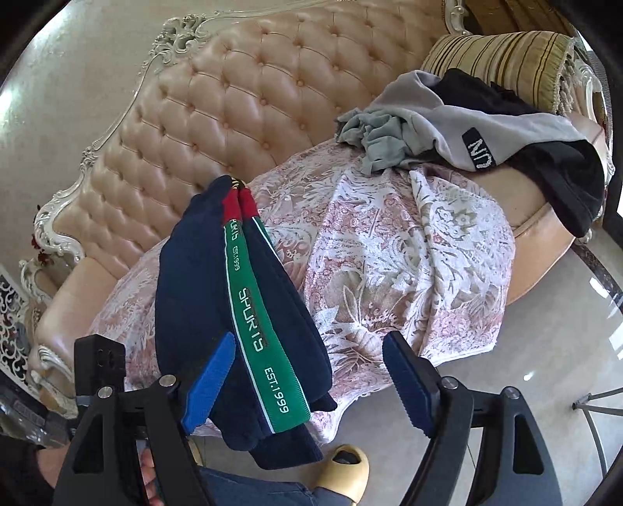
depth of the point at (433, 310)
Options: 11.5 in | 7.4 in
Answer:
7.4 in
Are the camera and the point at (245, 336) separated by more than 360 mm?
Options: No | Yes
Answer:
No
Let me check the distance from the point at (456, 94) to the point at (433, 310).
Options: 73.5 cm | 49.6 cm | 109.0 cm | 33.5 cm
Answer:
33.5 cm
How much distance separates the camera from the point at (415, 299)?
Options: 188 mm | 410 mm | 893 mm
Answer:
188 mm
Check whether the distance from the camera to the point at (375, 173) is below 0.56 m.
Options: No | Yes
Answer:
Yes
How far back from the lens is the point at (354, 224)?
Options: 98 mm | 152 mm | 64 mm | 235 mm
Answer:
235 mm
